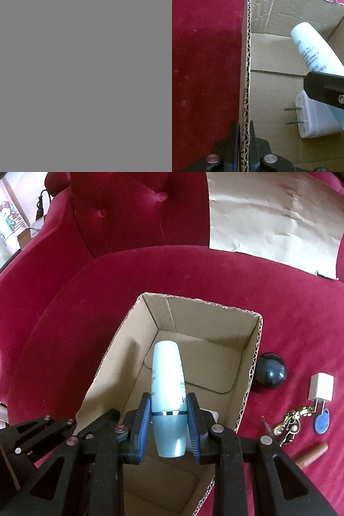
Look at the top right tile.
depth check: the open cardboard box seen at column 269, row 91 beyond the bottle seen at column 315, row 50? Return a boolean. true
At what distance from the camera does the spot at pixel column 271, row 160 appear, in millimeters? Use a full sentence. The estimated depth of the spot at pixel column 271, row 160 from the camera is 75 millimeters.
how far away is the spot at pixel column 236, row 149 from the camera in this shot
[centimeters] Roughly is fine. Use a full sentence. From where the picture was taken, the spot at pixel column 236, row 149 is about 8 centimeters away.
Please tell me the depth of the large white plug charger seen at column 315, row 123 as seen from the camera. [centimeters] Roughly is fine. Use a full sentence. From where the picture was taken, the large white plug charger seen at column 315, row 123 is about 13 centimeters away.
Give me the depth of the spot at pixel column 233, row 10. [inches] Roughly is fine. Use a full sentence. From where the picture was taken, the spot at pixel column 233, row 10 is about 8 inches away.
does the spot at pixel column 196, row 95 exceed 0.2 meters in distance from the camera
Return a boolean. false
